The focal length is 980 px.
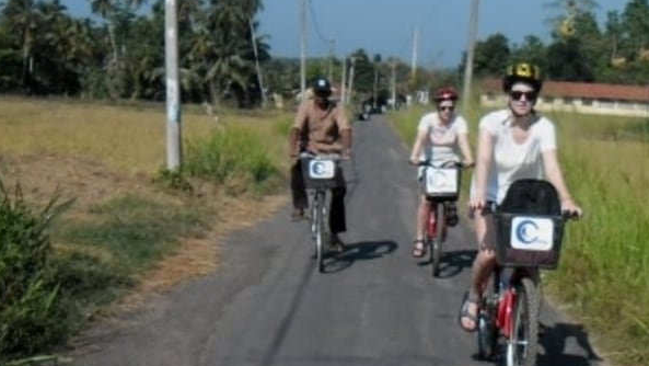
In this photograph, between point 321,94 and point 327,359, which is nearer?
point 327,359

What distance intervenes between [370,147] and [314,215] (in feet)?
88.1

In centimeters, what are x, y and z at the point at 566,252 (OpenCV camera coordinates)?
(250, 72, 1000)

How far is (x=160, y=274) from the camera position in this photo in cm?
902

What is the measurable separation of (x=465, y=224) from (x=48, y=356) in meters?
8.79

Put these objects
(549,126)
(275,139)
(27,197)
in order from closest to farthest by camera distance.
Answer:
(549,126) < (27,197) < (275,139)

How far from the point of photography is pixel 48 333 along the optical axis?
6.33 m

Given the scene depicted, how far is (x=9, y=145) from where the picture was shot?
27.5m

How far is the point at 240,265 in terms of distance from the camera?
9983 millimetres

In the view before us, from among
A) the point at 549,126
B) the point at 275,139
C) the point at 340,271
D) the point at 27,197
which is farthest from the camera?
the point at 275,139

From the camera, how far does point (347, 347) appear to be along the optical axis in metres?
6.69

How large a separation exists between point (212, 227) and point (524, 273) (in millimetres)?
7249

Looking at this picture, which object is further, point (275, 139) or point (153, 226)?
point (275, 139)

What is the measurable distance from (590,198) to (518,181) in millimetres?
5372

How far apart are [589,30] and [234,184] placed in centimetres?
3080

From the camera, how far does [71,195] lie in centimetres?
1360

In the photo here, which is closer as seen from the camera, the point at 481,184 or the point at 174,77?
the point at 481,184

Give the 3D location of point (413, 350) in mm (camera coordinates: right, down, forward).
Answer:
(611, 1150, 6690)

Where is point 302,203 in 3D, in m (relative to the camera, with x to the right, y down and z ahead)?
(-0.25, 0.23, 11.05)

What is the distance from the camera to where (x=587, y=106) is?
1250cm

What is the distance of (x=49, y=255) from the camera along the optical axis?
769 centimetres

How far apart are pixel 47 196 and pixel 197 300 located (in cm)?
628

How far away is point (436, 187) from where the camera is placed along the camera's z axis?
981 centimetres
